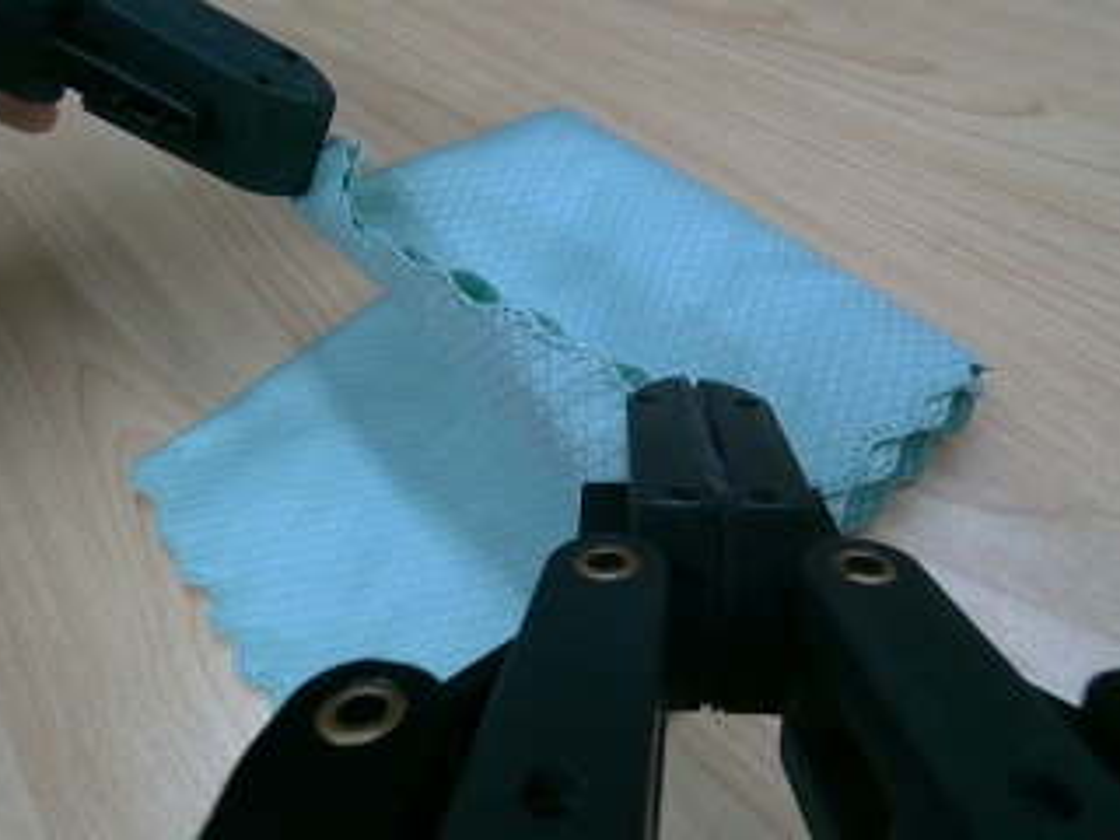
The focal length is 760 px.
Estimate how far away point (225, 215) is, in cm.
22.7
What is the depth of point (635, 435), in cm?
8.7
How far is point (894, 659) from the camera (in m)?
0.06
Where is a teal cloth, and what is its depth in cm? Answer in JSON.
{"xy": [365, 498], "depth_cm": 16.4}
